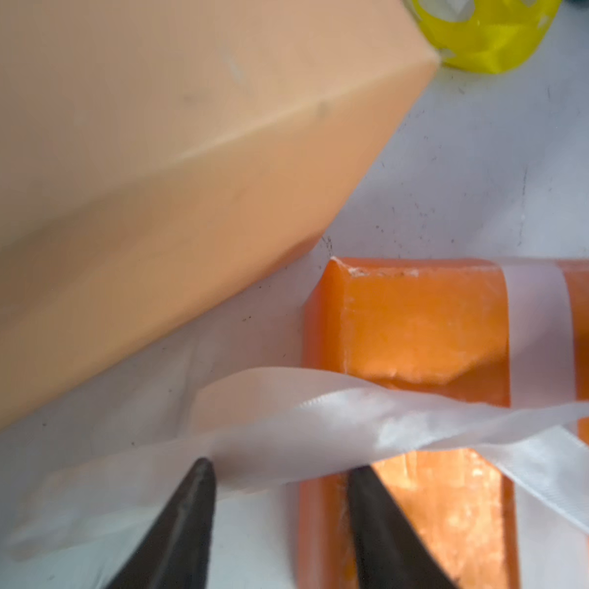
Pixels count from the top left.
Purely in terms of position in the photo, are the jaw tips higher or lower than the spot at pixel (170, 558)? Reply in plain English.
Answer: In the photo, the jaw tips appear higher than the spot at pixel (170, 558).
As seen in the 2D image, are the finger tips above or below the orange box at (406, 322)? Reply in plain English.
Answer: In the 2D image, the finger tips are below the orange box at (406, 322).
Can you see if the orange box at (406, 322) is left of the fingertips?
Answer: no
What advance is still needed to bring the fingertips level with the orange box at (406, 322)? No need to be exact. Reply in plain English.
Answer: The along-axis distance from the fingertips to the orange box at (406, 322) works out to 3 centimetres.
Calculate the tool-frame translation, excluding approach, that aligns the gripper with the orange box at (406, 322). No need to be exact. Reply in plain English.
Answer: To line the gripper up with the orange box at (406, 322) in its own frame, it should move 4 centimetres to the right and 3 centimetres up.
